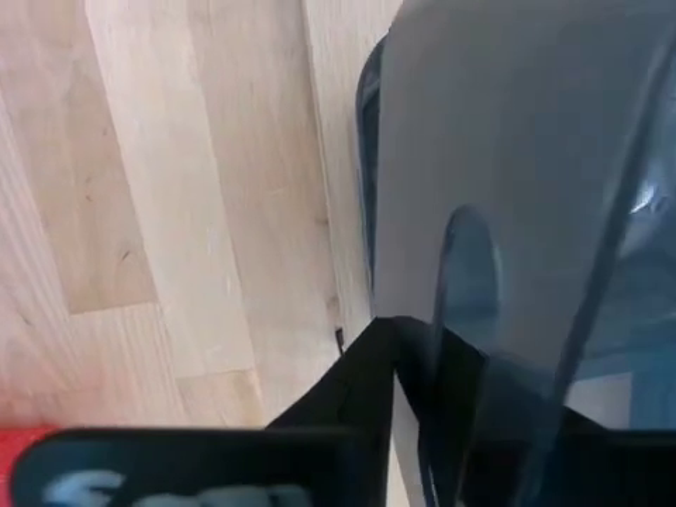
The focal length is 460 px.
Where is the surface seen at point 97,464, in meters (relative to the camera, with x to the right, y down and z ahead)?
(-0.018, 0.016, 0.035)

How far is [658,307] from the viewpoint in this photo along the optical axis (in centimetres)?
23.5

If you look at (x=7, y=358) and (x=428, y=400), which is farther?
(x=7, y=358)

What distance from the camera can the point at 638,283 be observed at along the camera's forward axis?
0.232m

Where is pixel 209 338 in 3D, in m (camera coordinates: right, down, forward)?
(-0.074, 0.049, 0.264)

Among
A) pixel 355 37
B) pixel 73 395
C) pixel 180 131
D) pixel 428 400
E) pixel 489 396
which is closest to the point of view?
pixel 489 396

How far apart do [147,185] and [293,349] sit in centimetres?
12.2

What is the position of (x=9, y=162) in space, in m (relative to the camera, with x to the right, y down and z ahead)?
(-0.162, -0.045, 0.229)

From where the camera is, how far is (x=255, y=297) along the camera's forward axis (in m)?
0.260

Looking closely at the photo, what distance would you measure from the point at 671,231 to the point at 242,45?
0.772 ft

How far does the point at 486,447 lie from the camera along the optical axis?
0.197ft

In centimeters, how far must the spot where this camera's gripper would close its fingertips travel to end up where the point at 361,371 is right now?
3.6

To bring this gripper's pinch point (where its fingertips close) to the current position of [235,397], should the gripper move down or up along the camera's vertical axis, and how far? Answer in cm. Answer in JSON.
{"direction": "down", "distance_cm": 6.8}

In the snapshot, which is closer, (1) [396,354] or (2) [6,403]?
(1) [396,354]

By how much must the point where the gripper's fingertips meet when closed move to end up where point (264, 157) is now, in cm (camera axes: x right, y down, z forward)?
(-5.3, -6.9, 13.2)

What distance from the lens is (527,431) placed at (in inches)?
2.16

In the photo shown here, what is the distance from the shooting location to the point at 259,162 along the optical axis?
0.790ft

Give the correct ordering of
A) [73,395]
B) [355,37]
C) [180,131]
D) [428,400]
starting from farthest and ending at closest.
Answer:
[73,395]
[180,131]
[355,37]
[428,400]

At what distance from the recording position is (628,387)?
0.244m

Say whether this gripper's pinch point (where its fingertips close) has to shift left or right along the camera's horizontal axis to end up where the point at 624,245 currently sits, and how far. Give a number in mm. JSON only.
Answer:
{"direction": "right", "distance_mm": 133}

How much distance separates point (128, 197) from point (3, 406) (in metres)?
0.142

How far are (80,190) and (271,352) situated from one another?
5.24 inches

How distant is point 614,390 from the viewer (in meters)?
0.242

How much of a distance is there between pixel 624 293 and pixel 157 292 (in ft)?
0.825

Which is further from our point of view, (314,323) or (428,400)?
(314,323)

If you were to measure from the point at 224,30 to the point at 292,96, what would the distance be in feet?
0.144

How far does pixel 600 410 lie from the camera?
242 mm
